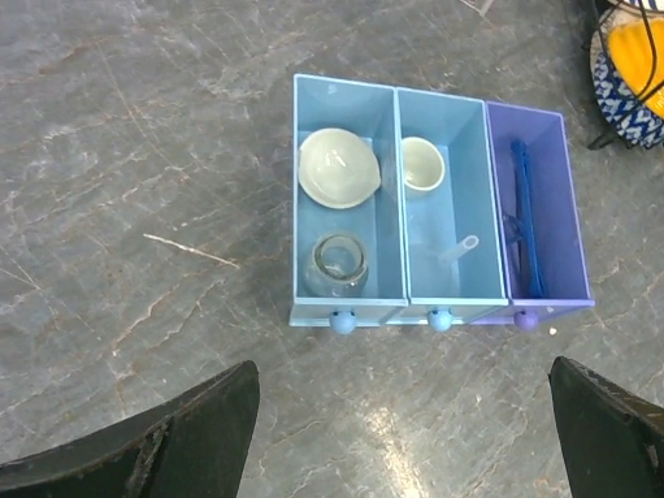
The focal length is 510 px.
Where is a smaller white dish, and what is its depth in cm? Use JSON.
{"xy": [338, 164], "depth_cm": 40.6}
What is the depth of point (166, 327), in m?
0.357
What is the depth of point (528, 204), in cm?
45.3
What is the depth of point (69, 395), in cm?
32.9
